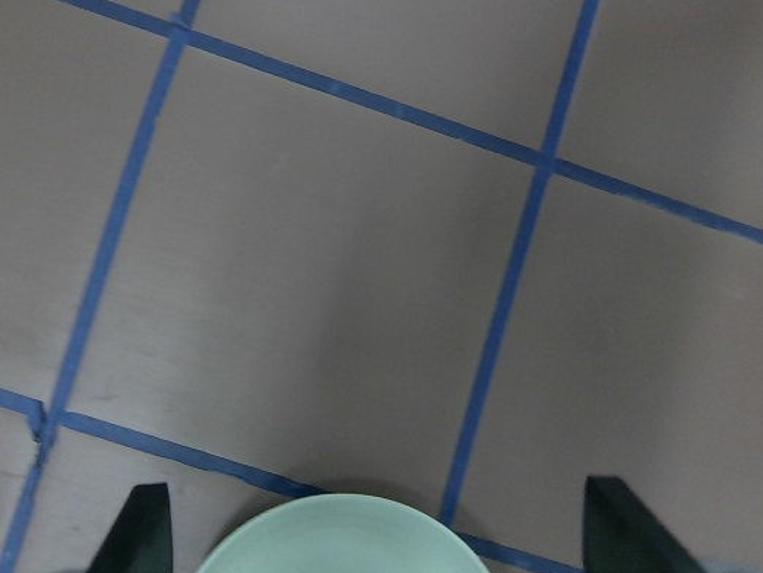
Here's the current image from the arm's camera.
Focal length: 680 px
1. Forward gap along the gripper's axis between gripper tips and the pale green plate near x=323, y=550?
22.4 centimetres
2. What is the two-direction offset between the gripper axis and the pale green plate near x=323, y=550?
left: 1.2 centimetres and down: 14.1 centimetres
